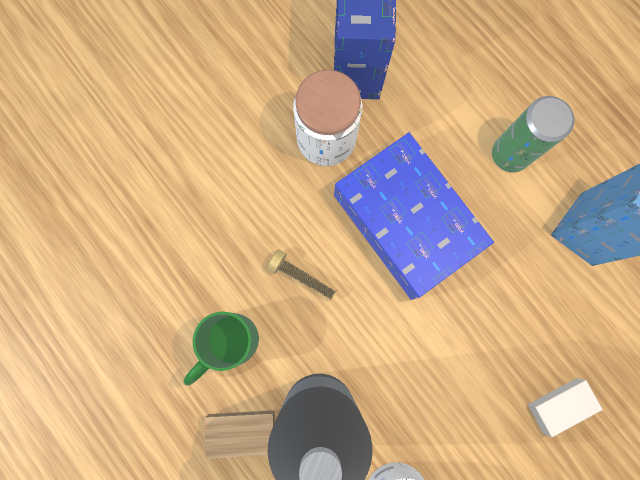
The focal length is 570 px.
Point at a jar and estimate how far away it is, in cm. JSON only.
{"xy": [327, 117], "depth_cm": 62.5}
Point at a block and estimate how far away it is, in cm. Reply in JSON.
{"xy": [565, 407], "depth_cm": 68.0}
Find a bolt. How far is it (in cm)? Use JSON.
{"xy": [297, 274], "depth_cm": 70.9}
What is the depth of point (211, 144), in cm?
75.6
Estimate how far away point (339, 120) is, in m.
0.625
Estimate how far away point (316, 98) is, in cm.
62.8
